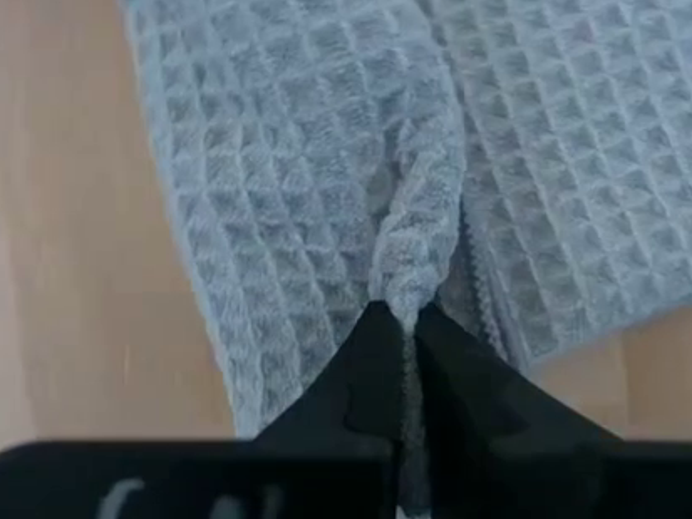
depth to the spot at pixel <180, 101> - 12.5 cm.
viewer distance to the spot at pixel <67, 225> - 13.9 cm.
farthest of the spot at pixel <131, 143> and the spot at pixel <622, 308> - The spot at pixel <131, 143>.
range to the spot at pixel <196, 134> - 12.4 cm.
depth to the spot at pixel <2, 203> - 14.2 cm.
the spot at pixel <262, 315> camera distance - 11.9 cm.
